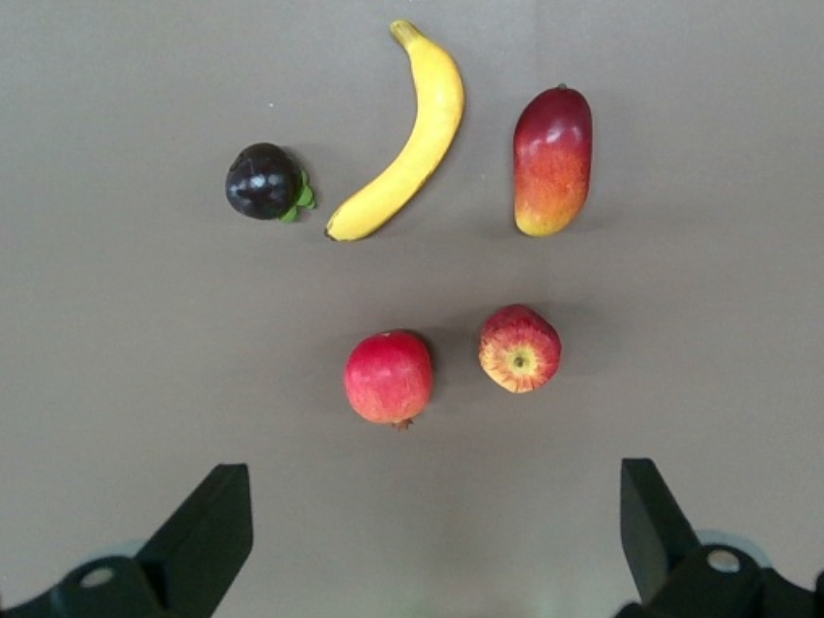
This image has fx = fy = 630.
Q: Reading the scene left to right like a line of text, which comes first, the red fruit at pixel (389, 384) or the apple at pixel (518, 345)?
A: the red fruit
Q: If the photo were a map with north at the top, would the red fruit at pixel (389, 384) be south of the banana?
A: yes
Q: A horizontal line sweeps down the photo from the top edge. Which of the banana or the apple does it touch first?
A: the banana
Q: If the robot pushed the apple sideways toward the red fruit at pixel (389, 384), would it push to the right or left, as seen by the camera?
A: left
